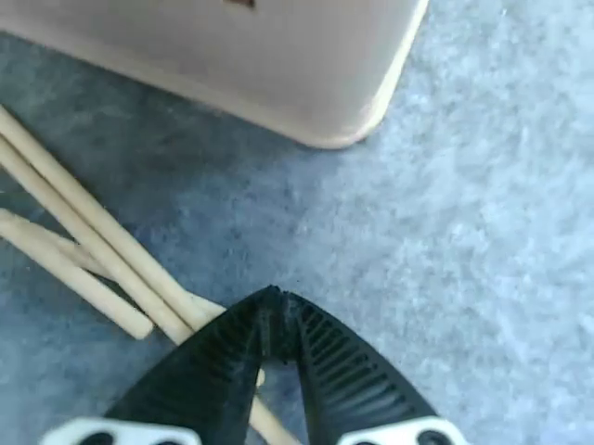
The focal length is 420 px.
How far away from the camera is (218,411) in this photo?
0.081 m

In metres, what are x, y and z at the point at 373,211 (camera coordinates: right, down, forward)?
(0.020, -0.003, 0.126)

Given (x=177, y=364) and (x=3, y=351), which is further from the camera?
(x=3, y=351)

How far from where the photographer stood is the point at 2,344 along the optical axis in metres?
0.121

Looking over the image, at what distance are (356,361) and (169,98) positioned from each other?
0.310 ft

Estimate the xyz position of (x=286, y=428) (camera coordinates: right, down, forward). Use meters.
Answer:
(-0.006, 0.059, 0.119)

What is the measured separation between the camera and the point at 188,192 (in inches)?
4.97

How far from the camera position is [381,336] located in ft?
0.401

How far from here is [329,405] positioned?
84mm

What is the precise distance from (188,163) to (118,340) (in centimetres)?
5.6

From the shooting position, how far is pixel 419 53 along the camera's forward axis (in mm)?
132

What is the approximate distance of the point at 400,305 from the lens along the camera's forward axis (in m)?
0.123

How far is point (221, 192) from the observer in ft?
0.414

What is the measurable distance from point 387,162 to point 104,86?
3.56 inches

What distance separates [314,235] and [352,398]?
0.169ft

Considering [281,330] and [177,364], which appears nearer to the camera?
[177,364]

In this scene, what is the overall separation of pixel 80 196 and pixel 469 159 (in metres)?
0.116

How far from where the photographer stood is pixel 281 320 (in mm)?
114

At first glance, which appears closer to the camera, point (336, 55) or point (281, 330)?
point (336, 55)

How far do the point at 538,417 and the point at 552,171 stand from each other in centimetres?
7.2

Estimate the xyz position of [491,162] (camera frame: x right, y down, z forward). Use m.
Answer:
(0.056, -0.018, 0.128)
